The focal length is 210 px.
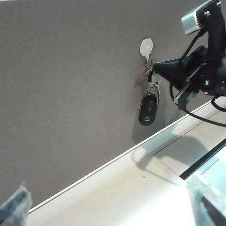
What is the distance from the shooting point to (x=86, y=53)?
31.1 centimetres

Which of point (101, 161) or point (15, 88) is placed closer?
point (15, 88)

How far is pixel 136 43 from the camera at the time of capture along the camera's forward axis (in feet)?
1.175

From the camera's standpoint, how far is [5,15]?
23.4cm

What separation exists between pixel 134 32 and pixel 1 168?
284 millimetres

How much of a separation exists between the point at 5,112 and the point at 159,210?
0.997 feet

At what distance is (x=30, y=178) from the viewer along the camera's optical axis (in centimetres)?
35.5

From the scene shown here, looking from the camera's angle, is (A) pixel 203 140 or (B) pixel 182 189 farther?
(A) pixel 203 140

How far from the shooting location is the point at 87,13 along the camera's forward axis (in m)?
0.286

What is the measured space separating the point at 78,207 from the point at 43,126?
0.180 meters

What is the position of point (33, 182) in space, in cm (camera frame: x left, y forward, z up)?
(12.9, 36.3, -11.3)

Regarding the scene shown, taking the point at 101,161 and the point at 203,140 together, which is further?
the point at 203,140

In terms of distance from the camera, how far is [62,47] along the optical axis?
286 mm

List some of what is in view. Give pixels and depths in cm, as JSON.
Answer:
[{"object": "brown panel", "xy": [60, 85], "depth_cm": 31.0}, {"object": "keys", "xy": [148, 101], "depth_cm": 43.1}]

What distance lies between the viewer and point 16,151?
0.316 metres

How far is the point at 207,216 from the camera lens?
3.06 inches

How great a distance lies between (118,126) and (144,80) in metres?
0.106

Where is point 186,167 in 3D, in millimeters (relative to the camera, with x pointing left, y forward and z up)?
(-162, 463, -121)
